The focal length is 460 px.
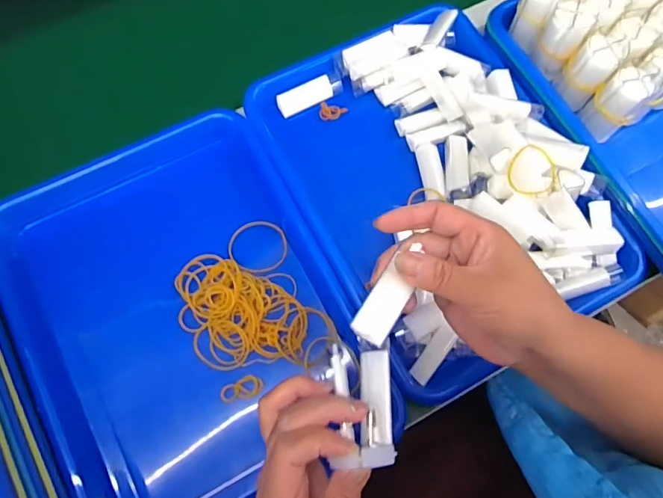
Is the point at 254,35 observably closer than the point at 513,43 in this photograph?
No

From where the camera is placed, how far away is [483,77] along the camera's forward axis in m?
0.452

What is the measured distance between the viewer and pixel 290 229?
0.414 metres

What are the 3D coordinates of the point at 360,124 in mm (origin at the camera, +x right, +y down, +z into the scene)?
(29, -123, 455)

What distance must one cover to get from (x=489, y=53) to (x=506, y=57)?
0.018m

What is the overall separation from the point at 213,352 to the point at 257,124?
0.688 feet

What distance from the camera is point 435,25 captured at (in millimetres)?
453

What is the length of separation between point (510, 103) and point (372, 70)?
13.2cm

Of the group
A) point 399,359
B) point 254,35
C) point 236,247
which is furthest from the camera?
point 254,35

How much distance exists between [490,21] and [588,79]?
11.6cm

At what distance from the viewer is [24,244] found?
1.312 feet

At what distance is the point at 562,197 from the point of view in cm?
38.1

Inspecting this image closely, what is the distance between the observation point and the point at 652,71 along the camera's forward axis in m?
0.384

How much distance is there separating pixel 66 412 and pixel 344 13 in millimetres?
651

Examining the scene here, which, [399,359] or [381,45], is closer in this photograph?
[399,359]

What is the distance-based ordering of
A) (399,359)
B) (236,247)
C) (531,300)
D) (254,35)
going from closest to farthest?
(531,300), (399,359), (236,247), (254,35)

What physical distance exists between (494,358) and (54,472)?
1.056ft

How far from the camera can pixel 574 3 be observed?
0.399m

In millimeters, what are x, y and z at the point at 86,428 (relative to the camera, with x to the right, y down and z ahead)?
(-193, 142, 362)

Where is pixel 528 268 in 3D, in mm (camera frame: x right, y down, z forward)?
(119, 12, 277)

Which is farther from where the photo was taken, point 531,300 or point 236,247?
point 236,247

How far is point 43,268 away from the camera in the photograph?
0.403 meters

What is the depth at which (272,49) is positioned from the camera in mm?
746
